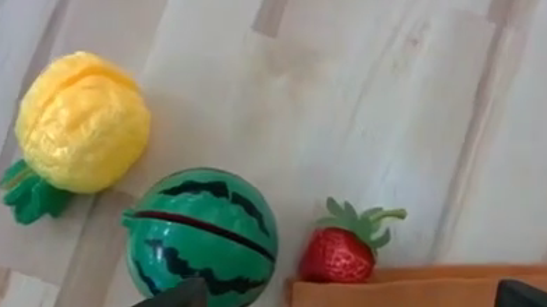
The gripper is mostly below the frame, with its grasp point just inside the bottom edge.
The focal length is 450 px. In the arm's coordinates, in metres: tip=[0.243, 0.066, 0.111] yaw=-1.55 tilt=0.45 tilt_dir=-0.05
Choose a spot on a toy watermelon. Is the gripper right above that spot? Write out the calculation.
Toy watermelon: pixel (201, 223)
Where the gripper would land: (329, 282)
Error right in the picture ≈ -0.050 m
Error up in the picture ≈ 0.023 m
Picture right, in the arm's axes = (cos(yaw), sin(yaw)) = (cos(-1.55), sin(-1.55)) = (0.021, -1.000)
Picture up, in the arm's axes = (-sin(yaw), cos(yaw)) = (1.000, 0.021)
Move = error right × picture right + error up × picture up = -0.050 × (0.021, -1.000) + 0.023 × (1.000, 0.021) = (0.022, 0.050) m
Target = tip + move = (0.243, 0.066) + (0.022, 0.050) = (0.265, 0.116) m
Length of the move = √(0.022² + 0.050²) = 0.055 m
Lined up (within 0.02 m)? 0.055 ≥ 0.02, so no
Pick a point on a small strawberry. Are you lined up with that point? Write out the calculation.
Small strawberry: pixel (338, 261)
Where the gripper would land: (329, 282)
Error right in the picture ≈ 0.003 m
Error up in the picture ≈ 0.009 m
Picture right, in the arm's axes = (cos(yaw), sin(yaw)) = (cos(-1.55), sin(-1.55)) = (0.021, -1.000)
Picture up, in the arm's axes = (-sin(yaw), cos(yaw)) = (1.000, 0.021)
Move = error right × picture right + error up × picture up = 0.003 × (0.021, -1.000) + 0.009 × (1.000, 0.021) = (0.009, -0.003) m
Target = tip + move = (0.243, 0.066) + (0.009, -0.003) = (0.252, 0.063) m
Length of the move = √(0.009² + (-0.003)²) = 0.009 m
Lined up (within 0.02 m)? 0.009 < 0.02, so yes
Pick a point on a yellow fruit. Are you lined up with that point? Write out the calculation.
Yellow fruit: pixel (83, 119)
Where the gripper would land: (329, 282)
Error right in the picture ≈ -0.099 m
Error up in the picture ≈ 0.064 m
Picture right, in the arm's axes = (cos(yaw), sin(yaw)) = (cos(-1.55), sin(-1.55)) = (0.021, -1.000)
Picture up, in the arm's axes = (-sin(yaw), cos(yaw)) = (1.000, 0.021)
Move = error right × picture right + error up × picture up = -0.099 × (0.021, -1.000) + 0.064 × (1.000, 0.021) = (0.062, 0.100) m
Target = tip + move = (0.243, 0.066) + (0.062, 0.100) = (0.305, 0.166) m
Length of the move = √(0.062² + 0.100²) = 0.118 m
Lined up (within 0.02 m)? 0.118 ≥ 0.02, so no
